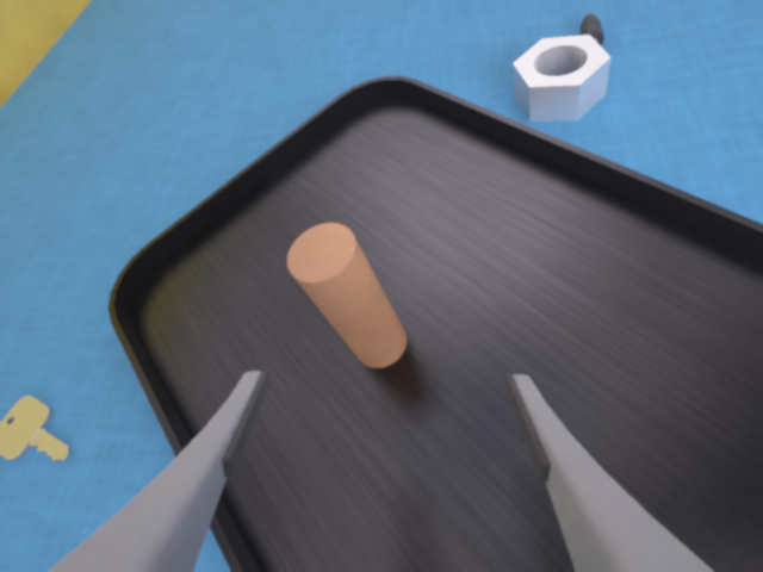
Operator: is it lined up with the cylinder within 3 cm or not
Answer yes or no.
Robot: yes
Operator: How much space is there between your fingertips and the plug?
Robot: 23.7 cm
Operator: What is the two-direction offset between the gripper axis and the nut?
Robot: right 8.2 cm / up 6.2 cm
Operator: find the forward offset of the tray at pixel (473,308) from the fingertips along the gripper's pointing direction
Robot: 7.5 cm
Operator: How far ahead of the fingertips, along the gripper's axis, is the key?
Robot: 7.6 cm
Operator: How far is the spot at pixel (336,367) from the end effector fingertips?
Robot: 8.2 cm
